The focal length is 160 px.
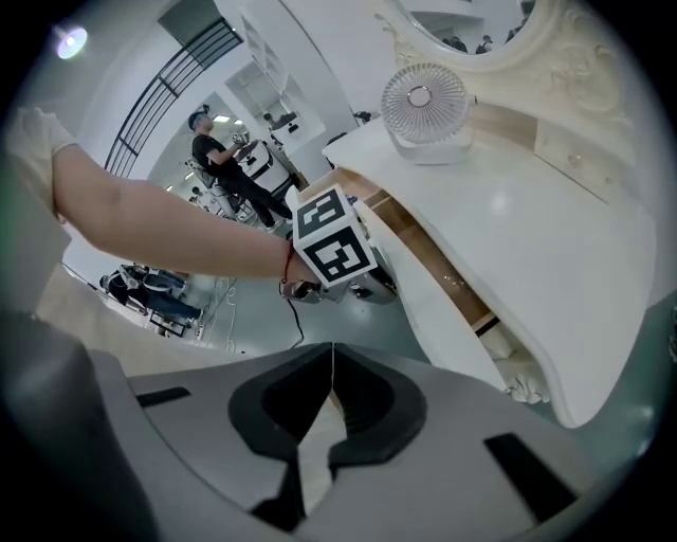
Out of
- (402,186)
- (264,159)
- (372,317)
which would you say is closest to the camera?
(402,186)

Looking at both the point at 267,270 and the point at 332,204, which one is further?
the point at 267,270

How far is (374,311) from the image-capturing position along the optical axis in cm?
94.7

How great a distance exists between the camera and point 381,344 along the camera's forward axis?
2.762 ft

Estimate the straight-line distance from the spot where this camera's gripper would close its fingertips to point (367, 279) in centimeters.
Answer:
12.1

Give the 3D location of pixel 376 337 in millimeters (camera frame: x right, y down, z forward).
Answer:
(236, 411, 878)

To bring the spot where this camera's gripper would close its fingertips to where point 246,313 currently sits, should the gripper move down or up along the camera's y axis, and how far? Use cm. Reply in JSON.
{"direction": "down", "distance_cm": 48.8}

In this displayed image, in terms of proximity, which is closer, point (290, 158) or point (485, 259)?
point (485, 259)

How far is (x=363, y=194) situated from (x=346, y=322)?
2.602 feet

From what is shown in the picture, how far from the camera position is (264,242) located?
166 millimetres

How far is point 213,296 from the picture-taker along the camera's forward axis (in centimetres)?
233.5

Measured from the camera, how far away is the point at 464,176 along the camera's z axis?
0.203 metres

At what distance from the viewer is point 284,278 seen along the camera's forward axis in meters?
0.188

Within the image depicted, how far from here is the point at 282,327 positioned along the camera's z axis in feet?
4.389

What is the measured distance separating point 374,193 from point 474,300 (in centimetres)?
32.0

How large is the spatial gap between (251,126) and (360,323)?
363.5 cm

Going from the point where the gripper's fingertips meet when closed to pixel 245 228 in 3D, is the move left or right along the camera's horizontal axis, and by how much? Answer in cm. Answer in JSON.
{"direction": "left", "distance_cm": 9.2}

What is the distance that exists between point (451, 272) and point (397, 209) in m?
0.194

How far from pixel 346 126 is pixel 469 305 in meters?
1.396

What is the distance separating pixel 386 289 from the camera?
23.7 centimetres

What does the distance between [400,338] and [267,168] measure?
292.6 centimetres

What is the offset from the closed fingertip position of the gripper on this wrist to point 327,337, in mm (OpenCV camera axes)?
(-50, 433, 947)

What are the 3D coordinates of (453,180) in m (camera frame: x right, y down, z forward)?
(0.195, -0.143, 0.211)

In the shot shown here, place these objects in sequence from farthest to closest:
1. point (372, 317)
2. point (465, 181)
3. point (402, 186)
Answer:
point (372, 317) > point (402, 186) > point (465, 181)

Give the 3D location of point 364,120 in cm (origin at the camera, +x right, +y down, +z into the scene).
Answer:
(17.5, -89.1, 76.2)

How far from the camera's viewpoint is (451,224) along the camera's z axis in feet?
0.599
